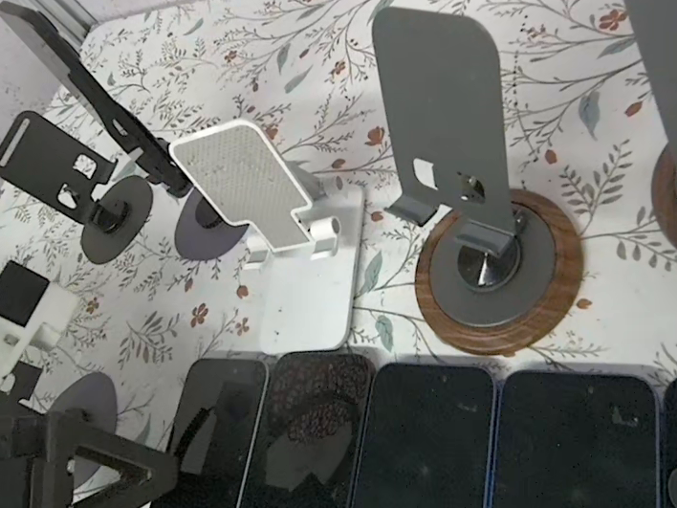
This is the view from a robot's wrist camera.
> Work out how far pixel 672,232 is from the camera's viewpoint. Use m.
0.311 metres.
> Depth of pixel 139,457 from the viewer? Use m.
0.346 metres.
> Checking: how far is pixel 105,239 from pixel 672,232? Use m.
0.453 metres.
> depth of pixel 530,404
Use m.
0.307 metres.
